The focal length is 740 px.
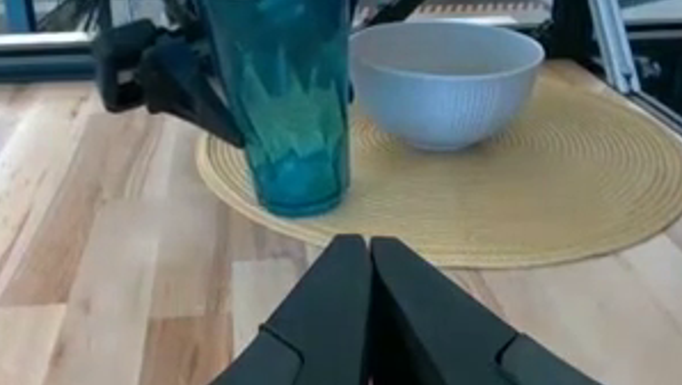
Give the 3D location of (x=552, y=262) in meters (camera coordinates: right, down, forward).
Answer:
(0.123, 0.040, 0.442)

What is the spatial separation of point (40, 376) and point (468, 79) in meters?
0.33

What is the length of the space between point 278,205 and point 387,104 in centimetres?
12.3

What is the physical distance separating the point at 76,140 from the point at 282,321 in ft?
1.87

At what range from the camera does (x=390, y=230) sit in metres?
0.48

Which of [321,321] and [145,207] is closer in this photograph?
[321,321]

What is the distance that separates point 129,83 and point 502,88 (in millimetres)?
255

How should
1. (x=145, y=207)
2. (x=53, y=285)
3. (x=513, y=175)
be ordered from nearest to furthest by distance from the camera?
(x=53, y=285)
(x=145, y=207)
(x=513, y=175)

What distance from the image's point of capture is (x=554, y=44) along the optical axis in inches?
31.05

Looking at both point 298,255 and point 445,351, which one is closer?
point 445,351

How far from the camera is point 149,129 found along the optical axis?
62.3 centimetres

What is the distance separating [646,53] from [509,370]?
79.4 cm

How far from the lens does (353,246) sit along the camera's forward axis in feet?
0.34

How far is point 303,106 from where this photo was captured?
1.417 ft

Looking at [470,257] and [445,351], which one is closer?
[445,351]

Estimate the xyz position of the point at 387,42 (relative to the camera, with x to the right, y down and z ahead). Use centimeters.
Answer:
(3.9, -12.7, 62.0)

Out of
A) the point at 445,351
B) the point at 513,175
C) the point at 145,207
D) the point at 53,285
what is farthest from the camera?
the point at 513,175

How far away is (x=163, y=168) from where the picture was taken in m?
0.56

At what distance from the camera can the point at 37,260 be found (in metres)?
0.44

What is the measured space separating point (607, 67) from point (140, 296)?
1.687ft

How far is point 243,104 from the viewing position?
0.43 m

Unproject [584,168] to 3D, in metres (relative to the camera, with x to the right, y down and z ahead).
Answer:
(0.180, -0.019, 0.557)

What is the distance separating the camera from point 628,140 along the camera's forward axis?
601 millimetres
